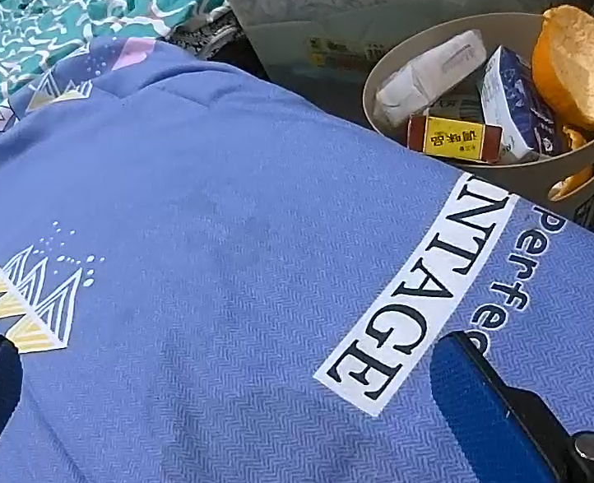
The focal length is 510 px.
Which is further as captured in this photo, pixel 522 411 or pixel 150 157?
pixel 150 157

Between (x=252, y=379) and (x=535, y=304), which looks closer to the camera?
(x=535, y=304)

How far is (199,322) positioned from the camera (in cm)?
26.4

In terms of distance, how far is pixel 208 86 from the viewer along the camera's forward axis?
1.455 ft

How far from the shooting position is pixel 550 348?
0.193 m

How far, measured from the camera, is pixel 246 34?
26.53 inches

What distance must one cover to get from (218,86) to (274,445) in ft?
1.084

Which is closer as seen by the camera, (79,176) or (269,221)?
(269,221)

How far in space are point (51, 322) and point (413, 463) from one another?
24.1 centimetres

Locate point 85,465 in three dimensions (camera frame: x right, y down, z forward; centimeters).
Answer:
(-10.1, 11.4, 21.9)

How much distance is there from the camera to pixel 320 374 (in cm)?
22.2

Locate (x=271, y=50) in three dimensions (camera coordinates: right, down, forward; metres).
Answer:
(-0.031, -0.259, 0.657)

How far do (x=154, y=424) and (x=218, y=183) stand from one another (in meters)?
0.178

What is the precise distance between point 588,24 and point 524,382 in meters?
0.300

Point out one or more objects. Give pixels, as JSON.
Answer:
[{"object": "trash bin", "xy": [391, 71]}]

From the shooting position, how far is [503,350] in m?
0.199

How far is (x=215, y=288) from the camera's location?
0.279 m

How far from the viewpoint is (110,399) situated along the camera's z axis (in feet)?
0.802
